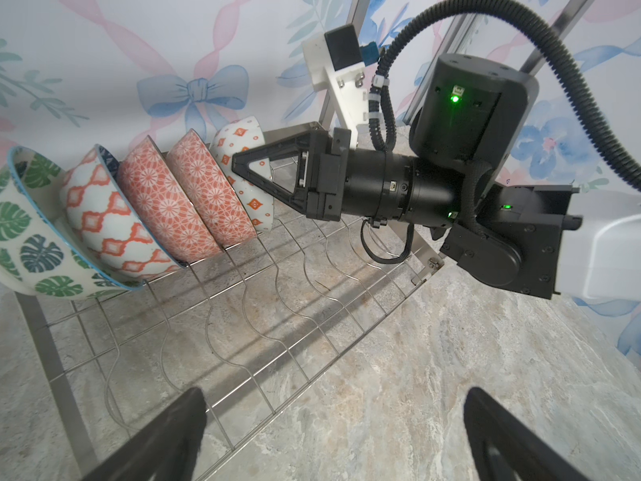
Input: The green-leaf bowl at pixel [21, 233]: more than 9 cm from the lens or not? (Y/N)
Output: Y
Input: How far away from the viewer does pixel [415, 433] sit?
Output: 28.8 cm
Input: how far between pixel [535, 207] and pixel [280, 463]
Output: 29.6 cm
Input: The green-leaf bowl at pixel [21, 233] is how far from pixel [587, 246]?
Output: 35.3 cm
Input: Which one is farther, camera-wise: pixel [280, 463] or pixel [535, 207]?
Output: Pixel [280, 463]
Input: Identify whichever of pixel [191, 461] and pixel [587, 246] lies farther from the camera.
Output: Pixel [587, 246]
